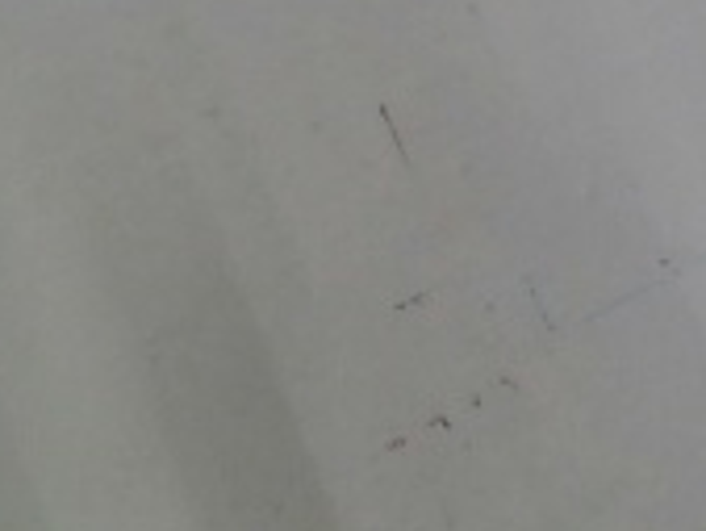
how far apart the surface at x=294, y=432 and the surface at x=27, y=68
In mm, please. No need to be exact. 102mm
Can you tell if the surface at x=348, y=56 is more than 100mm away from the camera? Yes
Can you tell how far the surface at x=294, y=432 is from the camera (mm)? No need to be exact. 202mm
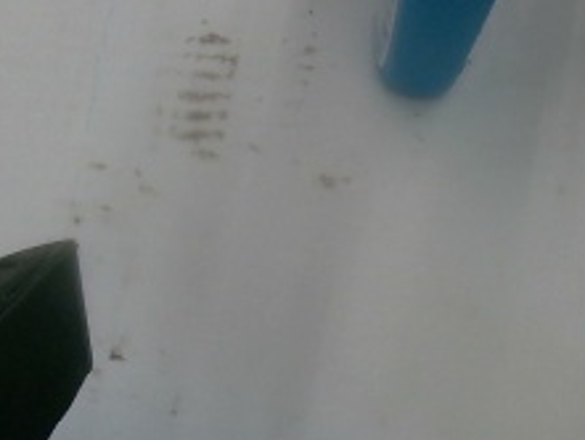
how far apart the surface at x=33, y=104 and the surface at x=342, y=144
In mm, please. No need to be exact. 175mm
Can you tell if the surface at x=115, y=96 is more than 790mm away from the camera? No
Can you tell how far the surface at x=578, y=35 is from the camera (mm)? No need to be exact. 317mm
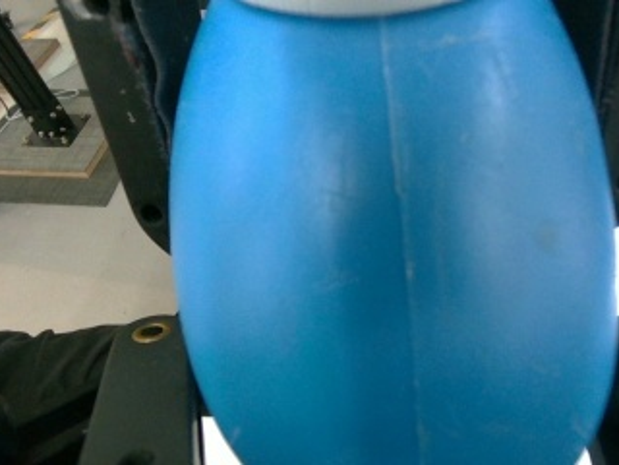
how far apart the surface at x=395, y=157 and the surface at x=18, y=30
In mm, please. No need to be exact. 2645mm
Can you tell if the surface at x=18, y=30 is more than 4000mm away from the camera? No
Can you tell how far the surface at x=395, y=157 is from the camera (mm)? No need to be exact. 51mm
